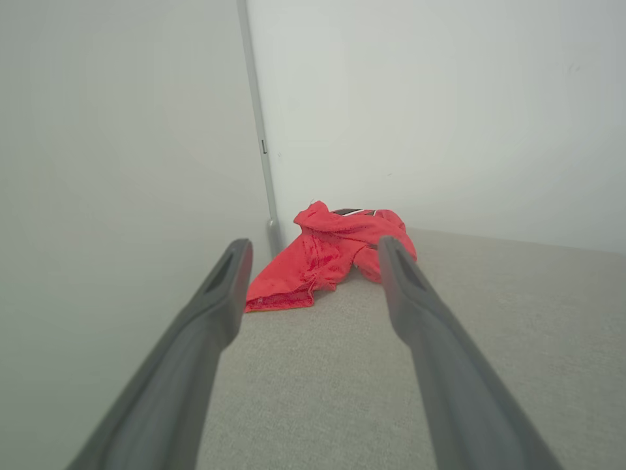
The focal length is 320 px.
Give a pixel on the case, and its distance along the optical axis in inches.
case not visible
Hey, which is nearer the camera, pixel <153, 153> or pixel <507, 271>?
pixel <507, 271>
